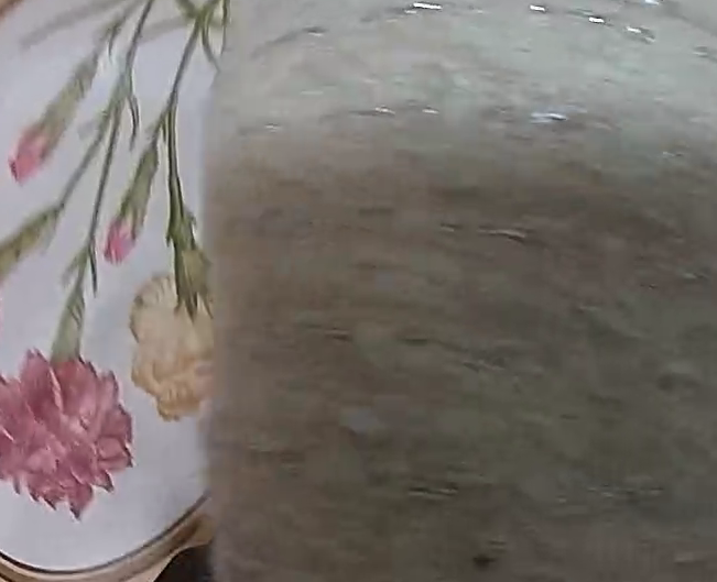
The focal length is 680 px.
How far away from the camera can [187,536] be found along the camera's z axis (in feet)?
0.54

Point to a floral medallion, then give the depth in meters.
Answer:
(17, 196), 0.176 meters

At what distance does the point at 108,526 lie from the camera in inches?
6.30

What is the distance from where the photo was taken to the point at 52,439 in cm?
16.3

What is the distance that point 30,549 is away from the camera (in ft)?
0.51

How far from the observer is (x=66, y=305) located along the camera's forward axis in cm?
17.1

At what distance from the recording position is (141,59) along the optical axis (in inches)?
7.34

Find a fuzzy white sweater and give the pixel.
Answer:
(622, 218)

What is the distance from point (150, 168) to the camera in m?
0.18

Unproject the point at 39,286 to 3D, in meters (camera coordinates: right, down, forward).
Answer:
(-0.090, -0.001, 0.172)

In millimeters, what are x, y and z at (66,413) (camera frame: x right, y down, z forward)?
(-79, 31, 165)

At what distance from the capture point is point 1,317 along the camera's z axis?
0.17 metres
